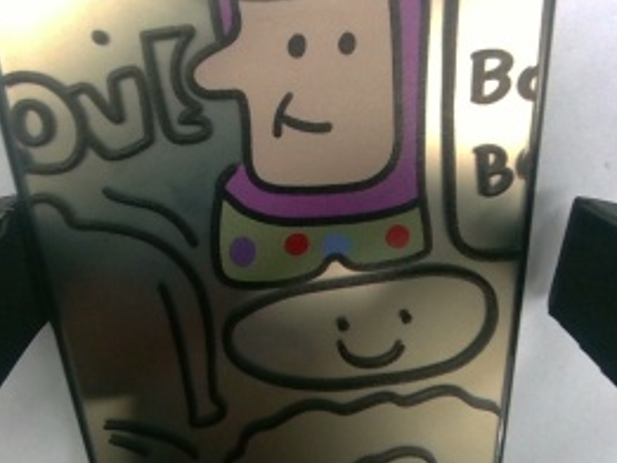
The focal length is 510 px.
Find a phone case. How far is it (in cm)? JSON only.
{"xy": [270, 116], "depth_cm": 6.4}
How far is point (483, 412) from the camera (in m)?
0.08
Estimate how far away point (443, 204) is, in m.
0.07
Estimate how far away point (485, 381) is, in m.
0.08
